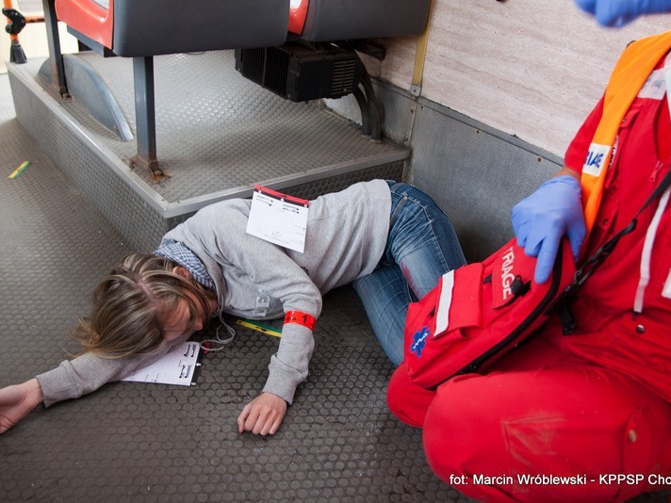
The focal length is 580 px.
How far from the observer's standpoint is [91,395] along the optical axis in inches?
56.5

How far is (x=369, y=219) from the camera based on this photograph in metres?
1.70

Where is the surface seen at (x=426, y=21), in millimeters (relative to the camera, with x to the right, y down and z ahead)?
(321, -813, 2048)

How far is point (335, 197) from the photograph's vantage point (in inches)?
67.0

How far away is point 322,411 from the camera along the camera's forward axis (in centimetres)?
145

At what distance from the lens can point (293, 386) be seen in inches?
56.5

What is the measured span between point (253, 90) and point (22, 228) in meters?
1.04

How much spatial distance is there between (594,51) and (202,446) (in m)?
1.45

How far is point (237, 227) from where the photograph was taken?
4.97 ft

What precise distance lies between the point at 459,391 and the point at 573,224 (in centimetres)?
38

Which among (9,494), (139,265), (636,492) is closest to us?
(636,492)

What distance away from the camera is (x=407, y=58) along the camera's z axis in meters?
2.17

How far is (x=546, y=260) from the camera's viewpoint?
1057mm

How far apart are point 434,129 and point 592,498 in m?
1.43

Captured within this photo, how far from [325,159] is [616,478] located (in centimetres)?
143

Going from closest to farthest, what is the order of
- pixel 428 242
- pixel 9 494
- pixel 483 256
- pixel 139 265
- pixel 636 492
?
pixel 636 492 → pixel 9 494 → pixel 139 265 → pixel 428 242 → pixel 483 256

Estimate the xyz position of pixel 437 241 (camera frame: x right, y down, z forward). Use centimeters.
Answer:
(30, -3, 168)

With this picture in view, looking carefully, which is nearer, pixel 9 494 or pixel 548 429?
pixel 548 429

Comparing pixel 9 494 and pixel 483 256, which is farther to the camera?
pixel 483 256

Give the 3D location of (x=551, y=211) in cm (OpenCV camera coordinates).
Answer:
(40, -7, 107)

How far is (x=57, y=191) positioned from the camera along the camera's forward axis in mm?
2255

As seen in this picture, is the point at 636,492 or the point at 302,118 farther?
the point at 302,118

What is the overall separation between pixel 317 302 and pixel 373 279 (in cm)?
31
